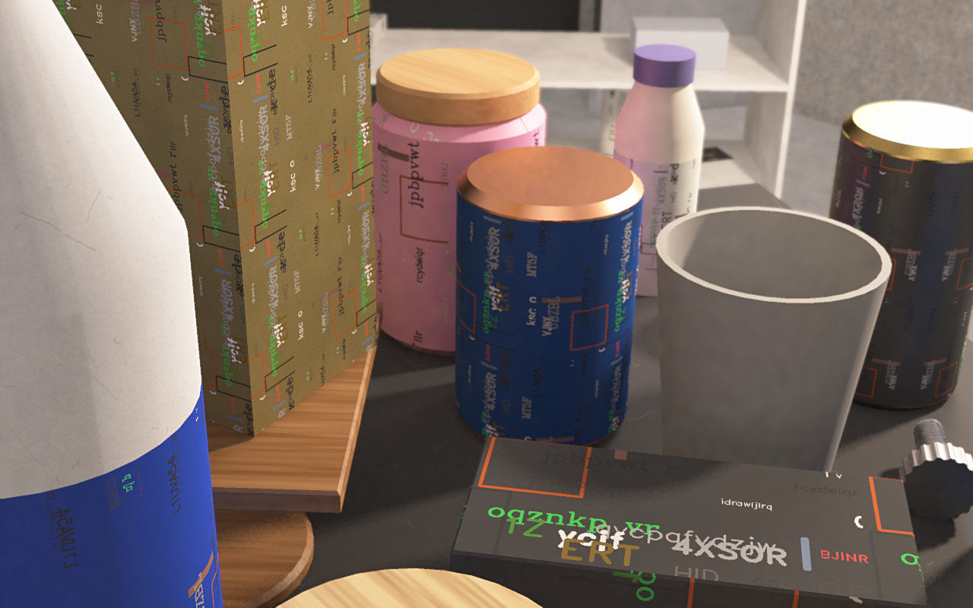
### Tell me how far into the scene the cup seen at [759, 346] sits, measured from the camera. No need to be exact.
About 423 millimeters.

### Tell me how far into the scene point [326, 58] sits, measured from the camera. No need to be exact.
About 392 millimeters.

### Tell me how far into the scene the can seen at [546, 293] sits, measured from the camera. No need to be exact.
About 498 millimeters.

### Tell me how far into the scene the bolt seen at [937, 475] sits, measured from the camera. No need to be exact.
About 491 millimeters.

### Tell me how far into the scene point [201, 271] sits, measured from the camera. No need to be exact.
About 387 millimeters.

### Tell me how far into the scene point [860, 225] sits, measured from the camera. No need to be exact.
About 541 millimeters.

